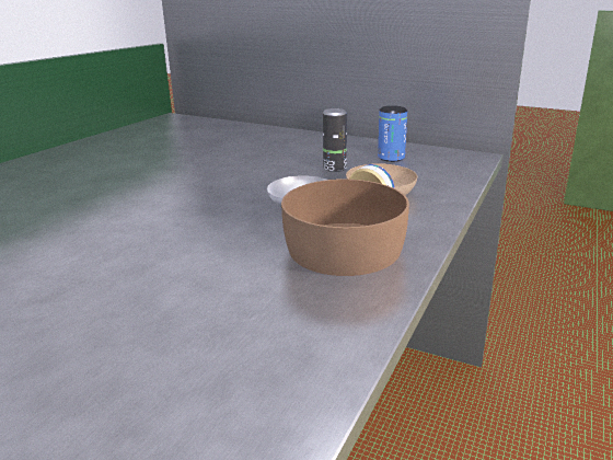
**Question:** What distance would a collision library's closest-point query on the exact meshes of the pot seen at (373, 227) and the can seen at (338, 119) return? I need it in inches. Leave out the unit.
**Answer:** 10.4

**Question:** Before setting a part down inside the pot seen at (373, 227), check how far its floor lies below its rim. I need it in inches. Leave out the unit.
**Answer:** 3.1

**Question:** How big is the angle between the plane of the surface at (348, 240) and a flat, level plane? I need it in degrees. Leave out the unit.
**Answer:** 89

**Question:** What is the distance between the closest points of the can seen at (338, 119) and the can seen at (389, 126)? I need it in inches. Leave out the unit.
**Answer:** 3.9

